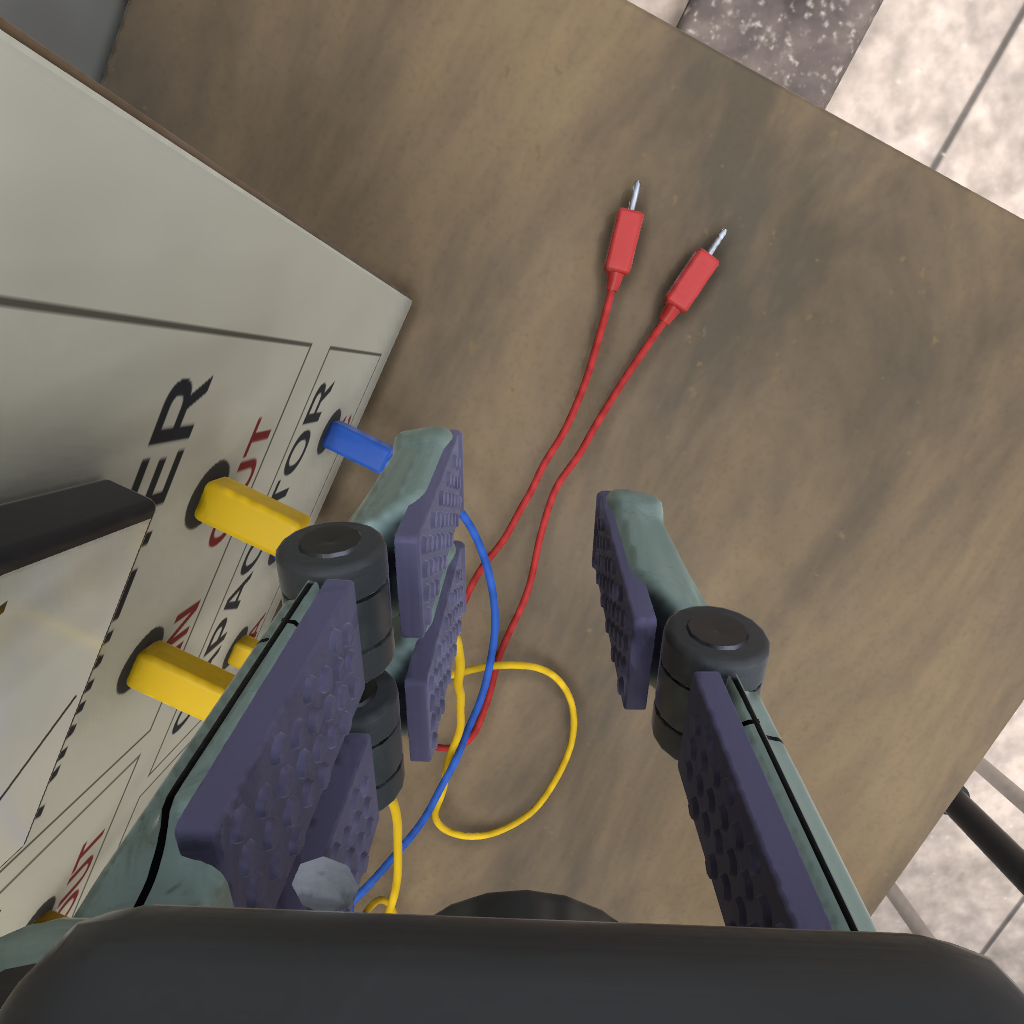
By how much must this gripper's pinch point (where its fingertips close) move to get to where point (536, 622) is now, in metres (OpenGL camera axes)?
(0.010, -0.048, -0.230)

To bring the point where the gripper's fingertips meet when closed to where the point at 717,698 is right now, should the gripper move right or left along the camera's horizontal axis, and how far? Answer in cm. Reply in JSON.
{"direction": "right", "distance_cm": 2.3}

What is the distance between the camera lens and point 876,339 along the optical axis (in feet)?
1.083

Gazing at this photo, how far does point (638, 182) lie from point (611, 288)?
1.90 inches

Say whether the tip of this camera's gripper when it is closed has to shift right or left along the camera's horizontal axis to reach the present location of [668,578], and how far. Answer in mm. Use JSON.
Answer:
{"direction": "right", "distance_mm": 23}

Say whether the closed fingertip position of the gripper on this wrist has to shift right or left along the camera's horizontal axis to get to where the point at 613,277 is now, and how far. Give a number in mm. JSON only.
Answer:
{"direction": "right", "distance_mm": 45}

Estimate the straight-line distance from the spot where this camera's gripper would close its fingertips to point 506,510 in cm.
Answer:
21.9

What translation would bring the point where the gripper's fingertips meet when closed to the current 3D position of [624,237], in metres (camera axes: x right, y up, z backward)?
(0.049, 0.138, -0.180)

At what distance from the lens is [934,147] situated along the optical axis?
1.077 meters

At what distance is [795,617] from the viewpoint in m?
0.359

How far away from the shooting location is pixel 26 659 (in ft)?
0.361

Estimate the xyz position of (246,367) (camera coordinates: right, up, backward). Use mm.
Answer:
(-68, 37, -173)

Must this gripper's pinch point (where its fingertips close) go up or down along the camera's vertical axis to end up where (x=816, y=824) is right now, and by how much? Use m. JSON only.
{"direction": "down", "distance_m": 0.023}

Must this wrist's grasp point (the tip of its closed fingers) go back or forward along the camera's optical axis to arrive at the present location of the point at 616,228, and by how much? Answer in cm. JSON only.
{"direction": "forward", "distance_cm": 17.9}

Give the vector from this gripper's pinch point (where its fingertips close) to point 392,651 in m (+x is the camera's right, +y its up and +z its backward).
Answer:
(-0.021, -0.010, 0.032)

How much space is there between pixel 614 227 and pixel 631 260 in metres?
0.017

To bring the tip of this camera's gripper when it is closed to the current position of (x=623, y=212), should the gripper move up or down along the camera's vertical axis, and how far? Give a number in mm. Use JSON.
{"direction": "up", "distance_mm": 148}

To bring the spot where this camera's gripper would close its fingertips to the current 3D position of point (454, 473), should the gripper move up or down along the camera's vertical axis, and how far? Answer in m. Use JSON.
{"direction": "up", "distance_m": 0.018}

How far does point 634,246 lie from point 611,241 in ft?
0.036

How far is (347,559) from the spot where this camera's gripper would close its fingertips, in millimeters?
50
